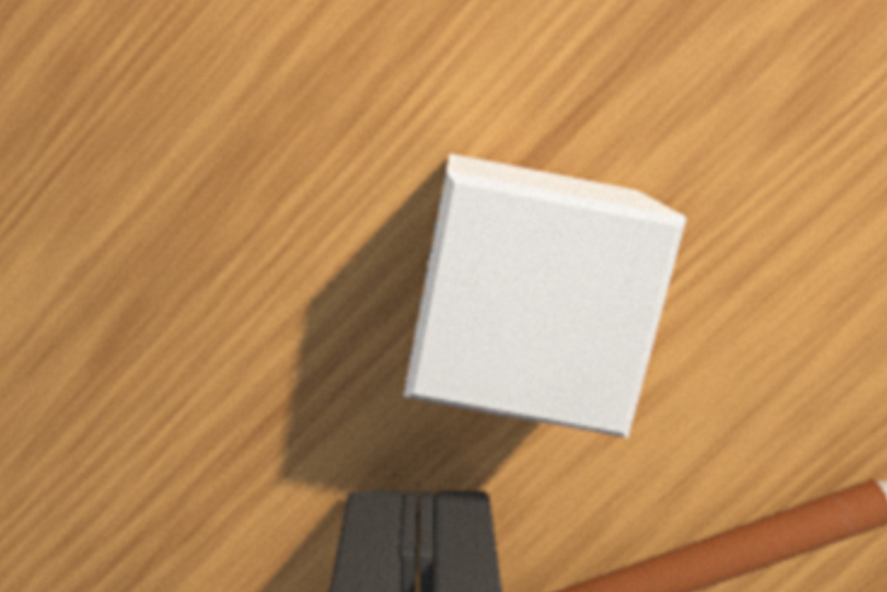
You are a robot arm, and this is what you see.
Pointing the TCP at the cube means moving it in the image up.
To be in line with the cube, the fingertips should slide 1.8 cm right.
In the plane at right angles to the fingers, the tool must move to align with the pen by 5.1 cm right and 0.8 cm down.
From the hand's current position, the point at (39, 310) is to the left.
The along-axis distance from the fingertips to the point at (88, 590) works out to 0.5 cm.
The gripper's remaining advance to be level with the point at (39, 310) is 0.7 cm.
